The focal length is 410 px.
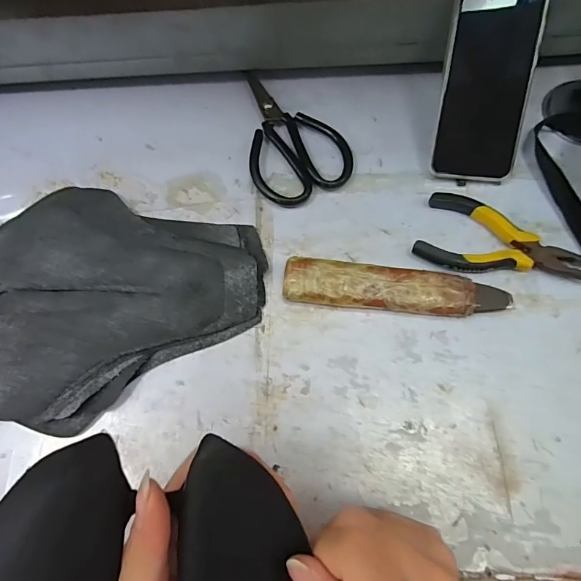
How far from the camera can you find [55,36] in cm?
38.5

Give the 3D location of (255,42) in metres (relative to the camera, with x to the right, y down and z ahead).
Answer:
(-0.034, -0.245, 0.399)

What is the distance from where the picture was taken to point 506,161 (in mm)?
391

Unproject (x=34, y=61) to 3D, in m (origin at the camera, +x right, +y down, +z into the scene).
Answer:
(-0.264, -0.236, 0.412)

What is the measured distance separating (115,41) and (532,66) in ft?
1.287

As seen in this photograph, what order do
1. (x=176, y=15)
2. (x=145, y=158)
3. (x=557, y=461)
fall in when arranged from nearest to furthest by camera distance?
(x=557, y=461)
(x=176, y=15)
(x=145, y=158)

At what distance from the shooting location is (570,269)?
0.359 m

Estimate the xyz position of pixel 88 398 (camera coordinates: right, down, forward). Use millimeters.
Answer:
(-166, 88, 336)

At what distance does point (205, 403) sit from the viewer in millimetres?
341

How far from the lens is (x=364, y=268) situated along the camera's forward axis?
35.9 cm

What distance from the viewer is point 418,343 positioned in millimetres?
352

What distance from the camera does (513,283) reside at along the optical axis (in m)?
0.367

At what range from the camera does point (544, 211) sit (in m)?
0.390

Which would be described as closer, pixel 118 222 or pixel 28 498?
pixel 28 498

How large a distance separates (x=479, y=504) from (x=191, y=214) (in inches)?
13.55

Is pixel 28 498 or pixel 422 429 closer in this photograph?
pixel 28 498

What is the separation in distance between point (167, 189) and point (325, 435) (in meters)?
0.277

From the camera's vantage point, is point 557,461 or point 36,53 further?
point 36,53

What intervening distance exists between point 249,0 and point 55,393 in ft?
1.253

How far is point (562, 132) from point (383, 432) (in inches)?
13.62

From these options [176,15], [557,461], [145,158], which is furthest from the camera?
[145,158]

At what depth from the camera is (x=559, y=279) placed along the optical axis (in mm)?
363

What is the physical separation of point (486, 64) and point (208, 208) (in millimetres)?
288
